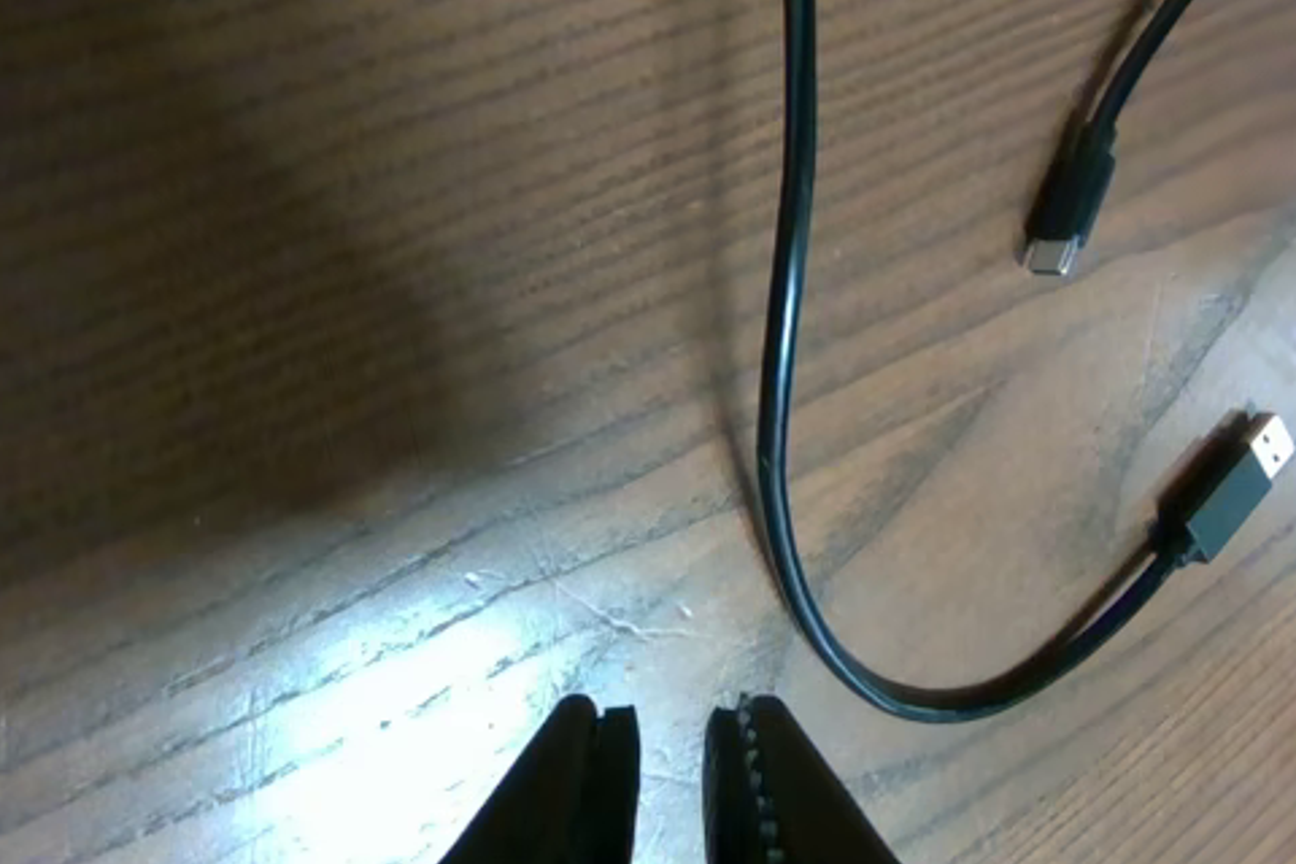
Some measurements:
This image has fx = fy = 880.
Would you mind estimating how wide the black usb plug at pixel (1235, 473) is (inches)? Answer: 0.7 inches
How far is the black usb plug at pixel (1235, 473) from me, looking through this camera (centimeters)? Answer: 20.5 centimeters
